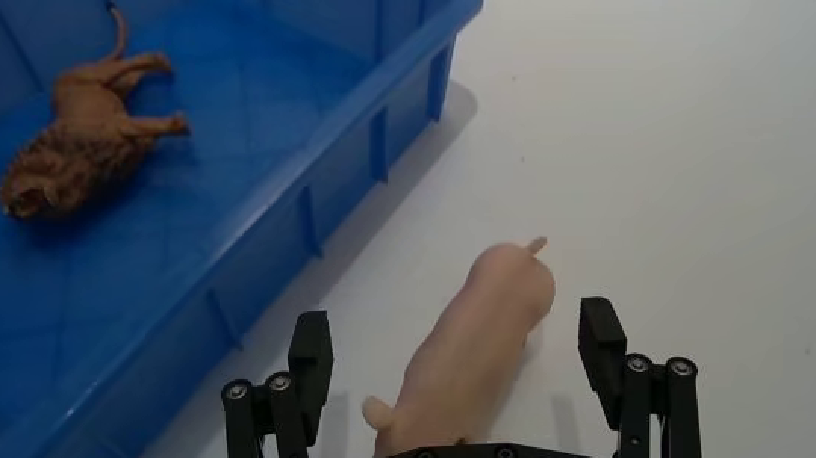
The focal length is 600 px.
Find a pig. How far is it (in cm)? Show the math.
Location: (477, 342)
Endpoints: (434, 327), (510, 387)
Apparent size = sqrt((510 - 434)^2 + (387 - 327)^2) = 97 px
Actual size: about 3.1 cm
Depth = focal length * actual size / apparent size = 600 * 3.1 / 97 = 19.2 cm
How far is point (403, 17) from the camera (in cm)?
28.3
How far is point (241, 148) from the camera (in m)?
0.273
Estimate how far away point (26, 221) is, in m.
0.236
